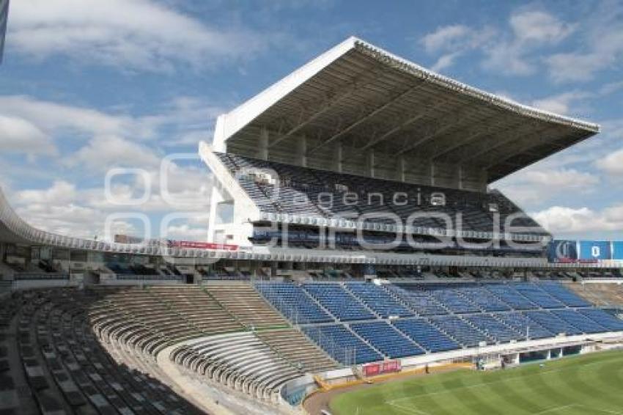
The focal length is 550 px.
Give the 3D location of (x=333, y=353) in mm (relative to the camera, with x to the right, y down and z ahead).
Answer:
(1534, 10322, 38781)

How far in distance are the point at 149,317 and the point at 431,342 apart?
23938 millimetres

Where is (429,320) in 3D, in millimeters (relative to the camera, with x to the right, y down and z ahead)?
(10732, 10267, 49562)

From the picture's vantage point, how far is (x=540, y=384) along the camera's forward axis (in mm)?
38031

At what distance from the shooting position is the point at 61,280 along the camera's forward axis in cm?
3362

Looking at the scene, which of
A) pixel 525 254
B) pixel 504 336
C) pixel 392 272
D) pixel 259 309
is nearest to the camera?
pixel 259 309

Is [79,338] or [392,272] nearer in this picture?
[79,338]

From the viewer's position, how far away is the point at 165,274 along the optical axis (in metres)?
42.6

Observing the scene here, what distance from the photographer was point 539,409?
31.5 m

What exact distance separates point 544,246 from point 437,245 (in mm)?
22185

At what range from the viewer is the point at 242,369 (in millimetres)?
31281

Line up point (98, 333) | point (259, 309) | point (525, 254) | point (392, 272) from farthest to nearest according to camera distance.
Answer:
point (525, 254)
point (392, 272)
point (259, 309)
point (98, 333)

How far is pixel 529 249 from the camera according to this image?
74500 millimetres

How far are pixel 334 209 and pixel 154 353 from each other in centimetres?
3197

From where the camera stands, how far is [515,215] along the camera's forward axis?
76438 millimetres

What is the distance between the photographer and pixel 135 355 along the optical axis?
2283 centimetres

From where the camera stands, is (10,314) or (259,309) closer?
(10,314)

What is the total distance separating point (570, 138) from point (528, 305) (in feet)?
66.9

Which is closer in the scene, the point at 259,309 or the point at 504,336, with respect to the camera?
the point at 259,309

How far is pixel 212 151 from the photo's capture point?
2062 inches

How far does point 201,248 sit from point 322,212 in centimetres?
1500

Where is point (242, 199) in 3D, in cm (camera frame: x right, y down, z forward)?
(-628, -77, 5012)

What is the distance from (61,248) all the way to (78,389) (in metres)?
25.9
